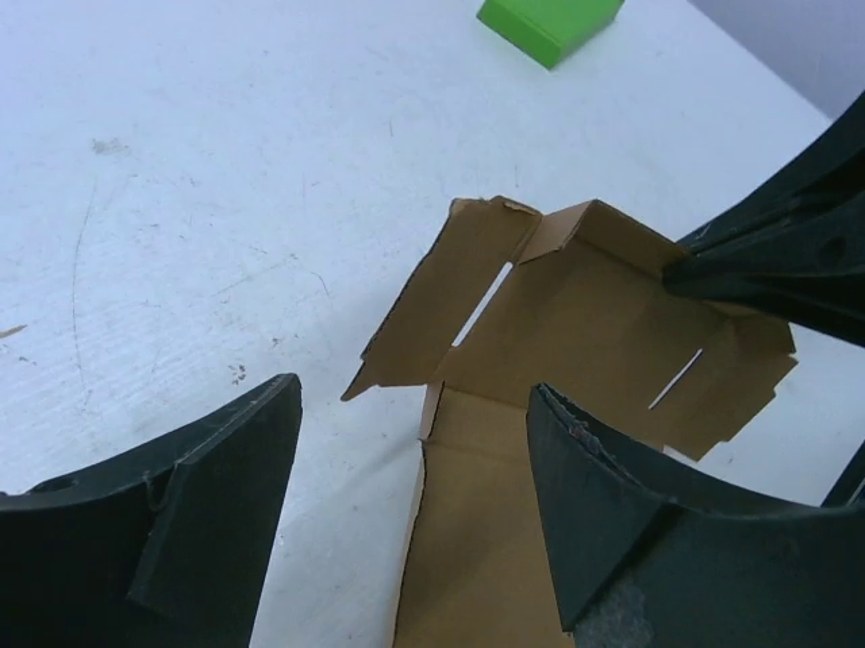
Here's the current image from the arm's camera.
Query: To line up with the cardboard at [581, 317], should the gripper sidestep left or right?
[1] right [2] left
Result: 1
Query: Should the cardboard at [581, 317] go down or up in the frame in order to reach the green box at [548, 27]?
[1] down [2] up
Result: 2
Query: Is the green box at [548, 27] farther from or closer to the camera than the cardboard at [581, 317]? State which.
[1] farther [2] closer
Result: 1
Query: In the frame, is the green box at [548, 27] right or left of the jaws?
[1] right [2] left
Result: 1
